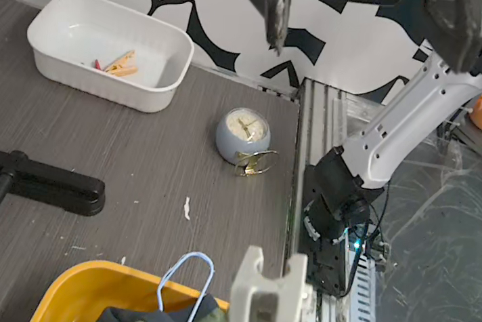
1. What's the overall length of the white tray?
Probably 25.2 cm.
